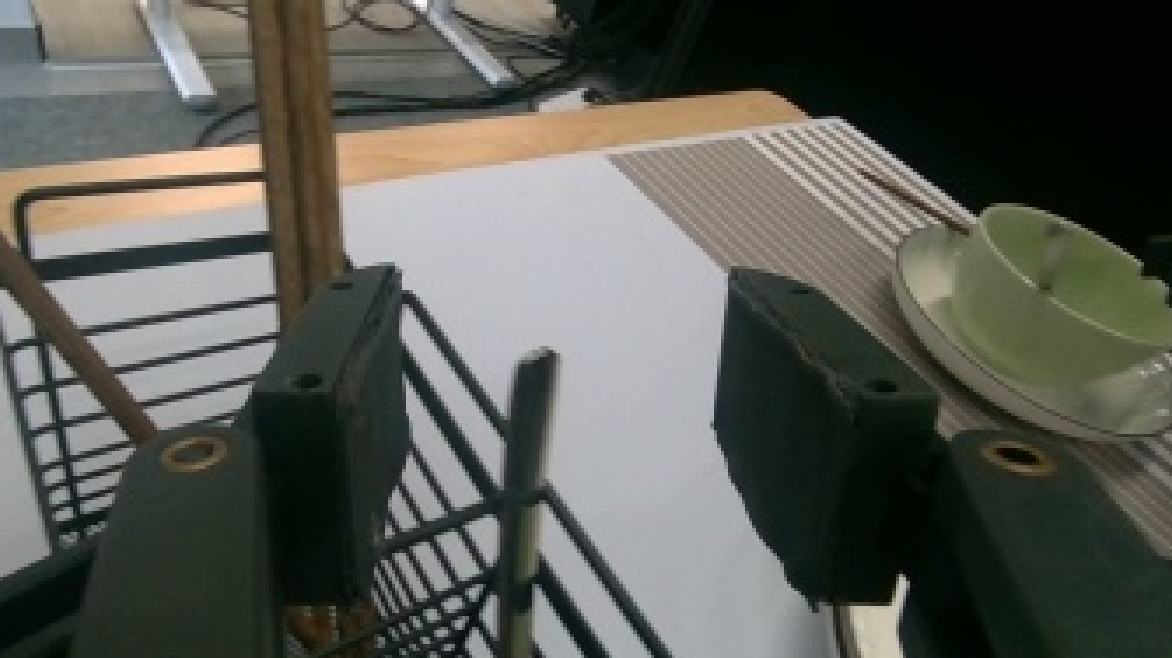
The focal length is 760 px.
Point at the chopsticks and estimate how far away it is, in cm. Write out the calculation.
Position in the image: (292, 113)
Endpoints: (261, 124), (334, 118)
Span in pixels = sqrt((334 - 261)**2 + (124 - 118)**2) = 73 px
Actual span ~ 1.9 cm
Distance from the camera = focal length * actual span / span in pixels = 760 * 1.9 / 73 = 19.8 cm
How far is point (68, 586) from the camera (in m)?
0.07
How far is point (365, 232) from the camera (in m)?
0.41
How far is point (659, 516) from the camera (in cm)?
32.8
